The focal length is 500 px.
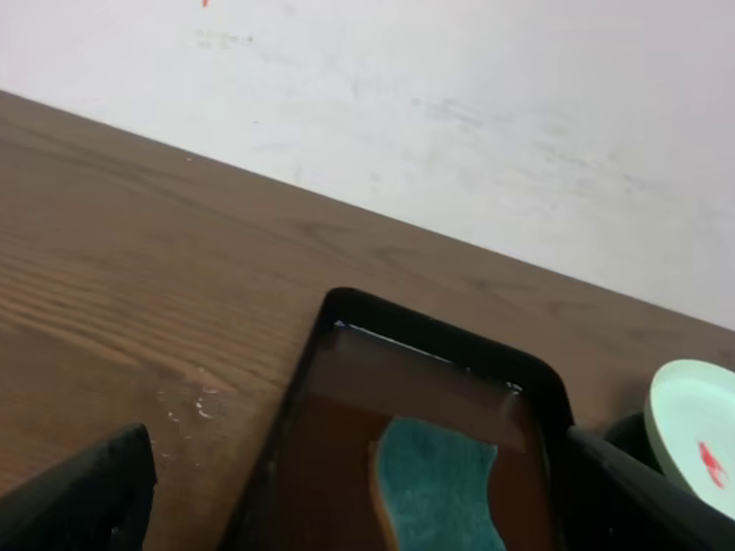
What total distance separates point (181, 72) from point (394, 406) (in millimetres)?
407

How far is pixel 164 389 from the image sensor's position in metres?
0.29

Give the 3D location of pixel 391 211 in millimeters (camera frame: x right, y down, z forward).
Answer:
(28, -76, 593)

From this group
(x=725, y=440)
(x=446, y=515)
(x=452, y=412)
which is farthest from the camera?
(x=725, y=440)

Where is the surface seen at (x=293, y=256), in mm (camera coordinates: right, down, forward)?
(-69, -18, 461)

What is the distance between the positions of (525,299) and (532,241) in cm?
9.7

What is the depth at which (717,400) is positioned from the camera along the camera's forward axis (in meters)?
0.43

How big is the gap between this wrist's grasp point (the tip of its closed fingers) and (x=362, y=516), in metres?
0.19

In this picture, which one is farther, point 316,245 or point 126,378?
point 316,245

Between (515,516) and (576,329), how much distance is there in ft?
0.94

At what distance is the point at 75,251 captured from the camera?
0.37m

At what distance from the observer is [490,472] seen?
0.31 metres

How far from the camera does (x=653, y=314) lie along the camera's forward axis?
24.82 inches

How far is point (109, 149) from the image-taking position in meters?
0.51

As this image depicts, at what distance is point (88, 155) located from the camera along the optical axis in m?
0.48

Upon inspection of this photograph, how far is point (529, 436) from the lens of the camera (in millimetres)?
356

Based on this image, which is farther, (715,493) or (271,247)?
(271,247)

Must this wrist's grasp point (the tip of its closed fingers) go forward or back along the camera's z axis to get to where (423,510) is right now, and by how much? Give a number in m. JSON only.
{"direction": "forward", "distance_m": 0.173}

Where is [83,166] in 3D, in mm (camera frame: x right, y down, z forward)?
(-272, -105, 466)

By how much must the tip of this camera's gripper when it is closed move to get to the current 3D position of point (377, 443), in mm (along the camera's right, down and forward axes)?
(9, 68, 206)

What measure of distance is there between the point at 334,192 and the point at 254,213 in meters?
0.11

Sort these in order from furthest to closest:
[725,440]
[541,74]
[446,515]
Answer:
[541,74] → [725,440] → [446,515]

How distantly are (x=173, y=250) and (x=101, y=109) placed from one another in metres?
0.24

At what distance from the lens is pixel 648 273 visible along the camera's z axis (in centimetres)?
63.2

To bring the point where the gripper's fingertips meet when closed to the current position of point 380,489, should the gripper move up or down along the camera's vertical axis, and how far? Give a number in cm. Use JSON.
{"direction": "down", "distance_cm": 8.4}

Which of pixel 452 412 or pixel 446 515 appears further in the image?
pixel 452 412

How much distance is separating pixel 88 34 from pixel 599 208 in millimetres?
587
